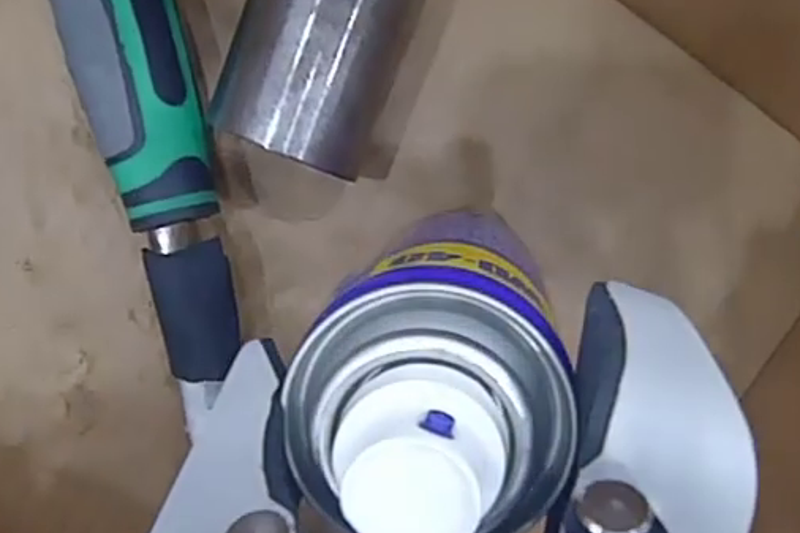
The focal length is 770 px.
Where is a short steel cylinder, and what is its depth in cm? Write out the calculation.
Pixel: (324, 37)
Opposite edges: (242, 9), (396, 67)
Size in pixels = √((396 - 242)² + (67 - 9)²) = 165 px
True size ≈ 3.9 cm
Depth = focal length · true size / size in pixels = 770 · 3.9 / 165 = 18.2 cm
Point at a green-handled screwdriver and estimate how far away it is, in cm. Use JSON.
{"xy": [128, 48], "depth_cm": 18.0}
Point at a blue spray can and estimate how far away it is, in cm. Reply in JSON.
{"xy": [435, 412], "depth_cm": 9.7}
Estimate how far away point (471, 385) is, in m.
0.095
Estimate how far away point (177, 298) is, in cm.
19.8
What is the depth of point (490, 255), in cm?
12.2
